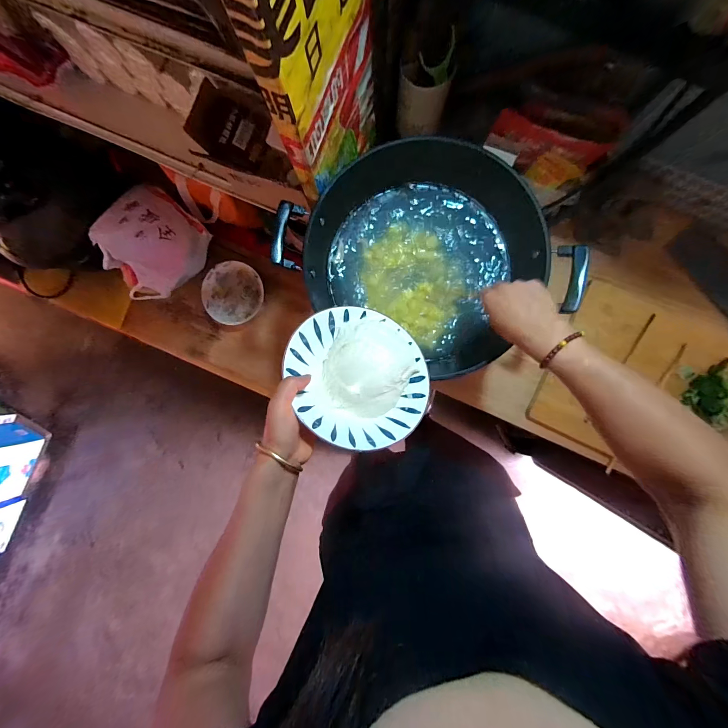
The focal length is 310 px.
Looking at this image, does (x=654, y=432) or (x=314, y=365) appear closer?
(x=654, y=432)

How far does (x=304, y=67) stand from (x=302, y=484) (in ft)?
4.828

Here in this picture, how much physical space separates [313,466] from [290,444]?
1.209 meters

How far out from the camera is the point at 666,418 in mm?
293

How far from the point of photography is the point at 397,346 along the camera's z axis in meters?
0.431

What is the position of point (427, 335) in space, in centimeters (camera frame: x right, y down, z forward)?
(11.4, -5.1, 55.0)

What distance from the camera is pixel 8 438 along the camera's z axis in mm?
1456

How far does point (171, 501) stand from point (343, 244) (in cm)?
170.9

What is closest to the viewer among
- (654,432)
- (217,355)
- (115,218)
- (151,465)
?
(654,432)

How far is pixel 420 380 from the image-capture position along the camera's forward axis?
430 mm

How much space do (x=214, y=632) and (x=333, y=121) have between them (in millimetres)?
618

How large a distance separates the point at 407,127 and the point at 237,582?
78.6cm

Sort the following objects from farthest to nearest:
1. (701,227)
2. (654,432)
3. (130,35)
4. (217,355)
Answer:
(217,355)
(701,227)
(130,35)
(654,432)

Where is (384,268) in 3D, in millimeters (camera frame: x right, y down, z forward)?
(38, -175, 563)

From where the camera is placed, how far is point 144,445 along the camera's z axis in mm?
1661

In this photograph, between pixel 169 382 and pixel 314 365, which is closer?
pixel 314 365

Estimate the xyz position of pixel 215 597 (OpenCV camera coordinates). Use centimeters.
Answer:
(-14.7, 23.2, 30.5)

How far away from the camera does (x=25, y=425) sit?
154.2cm

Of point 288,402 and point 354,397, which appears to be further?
point 354,397

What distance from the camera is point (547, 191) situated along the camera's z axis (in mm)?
564

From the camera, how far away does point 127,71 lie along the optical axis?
582 mm

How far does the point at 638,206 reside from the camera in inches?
26.10

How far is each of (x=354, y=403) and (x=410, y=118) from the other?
57.1cm
